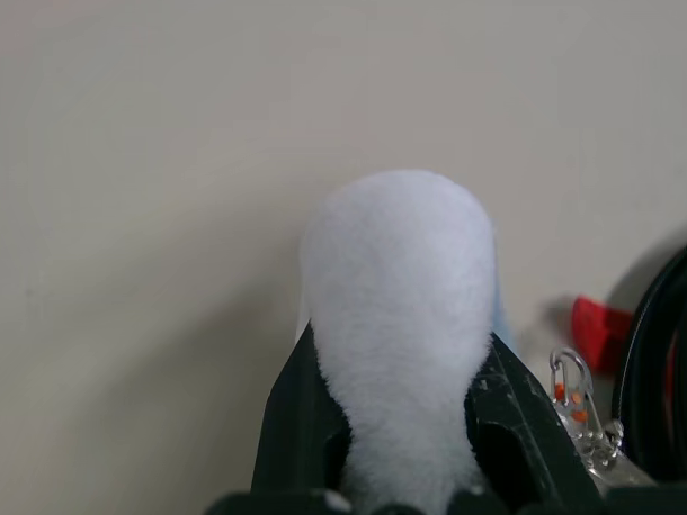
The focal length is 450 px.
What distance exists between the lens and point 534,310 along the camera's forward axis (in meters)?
0.164

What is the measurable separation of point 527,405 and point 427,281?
23mm

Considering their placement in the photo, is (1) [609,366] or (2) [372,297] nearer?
(2) [372,297]

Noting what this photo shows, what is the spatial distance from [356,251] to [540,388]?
0.035 meters

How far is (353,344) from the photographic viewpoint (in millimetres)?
65

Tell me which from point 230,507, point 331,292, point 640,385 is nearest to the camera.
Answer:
point 230,507

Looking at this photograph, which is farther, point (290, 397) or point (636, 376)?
point (636, 376)

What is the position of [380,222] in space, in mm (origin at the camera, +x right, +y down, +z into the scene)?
(6, -6, 71)

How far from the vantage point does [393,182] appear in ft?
0.257

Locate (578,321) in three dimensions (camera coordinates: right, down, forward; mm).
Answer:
(85, 23, 160)

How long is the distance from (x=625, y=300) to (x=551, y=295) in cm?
2.7

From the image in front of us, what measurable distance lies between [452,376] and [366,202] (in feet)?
0.101

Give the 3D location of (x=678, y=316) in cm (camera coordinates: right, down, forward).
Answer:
(11.8, 2.1, 15.6)

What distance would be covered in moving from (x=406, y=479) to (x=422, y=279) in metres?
0.027

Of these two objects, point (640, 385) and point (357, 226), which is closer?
point (357, 226)

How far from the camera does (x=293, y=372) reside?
0.223 feet

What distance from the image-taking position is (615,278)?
0.169 metres

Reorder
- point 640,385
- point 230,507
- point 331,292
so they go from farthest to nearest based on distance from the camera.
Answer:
1. point 640,385
2. point 331,292
3. point 230,507

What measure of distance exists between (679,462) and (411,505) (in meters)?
0.131

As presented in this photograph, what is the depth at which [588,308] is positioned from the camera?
0.161 metres

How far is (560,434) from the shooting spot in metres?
0.061

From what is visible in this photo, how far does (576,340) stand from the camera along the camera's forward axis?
6.29 inches

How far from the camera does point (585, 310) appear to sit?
0.160 meters
